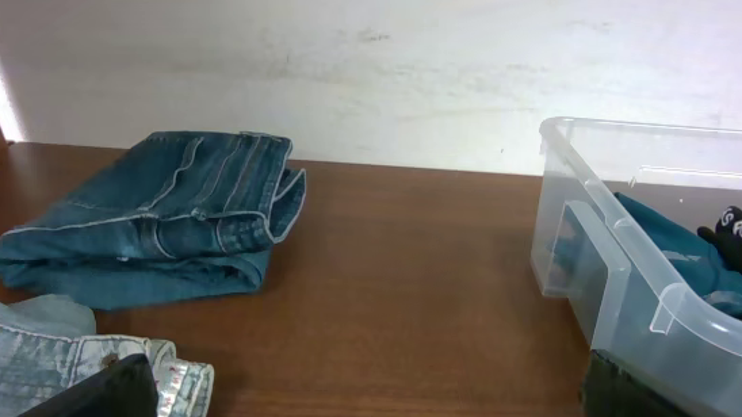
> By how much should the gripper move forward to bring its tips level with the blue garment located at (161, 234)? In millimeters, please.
about 235 mm
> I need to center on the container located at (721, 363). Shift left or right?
right
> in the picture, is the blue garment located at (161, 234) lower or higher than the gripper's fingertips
higher
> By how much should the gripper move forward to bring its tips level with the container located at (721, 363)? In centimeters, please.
about 6.2 cm
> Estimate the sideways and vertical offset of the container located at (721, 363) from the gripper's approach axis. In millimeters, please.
right by 142 mm / down by 58 mm
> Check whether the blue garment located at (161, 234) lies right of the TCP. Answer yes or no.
no
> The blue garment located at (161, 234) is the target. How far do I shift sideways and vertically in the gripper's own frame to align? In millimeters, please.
left by 167 mm / down by 91 mm
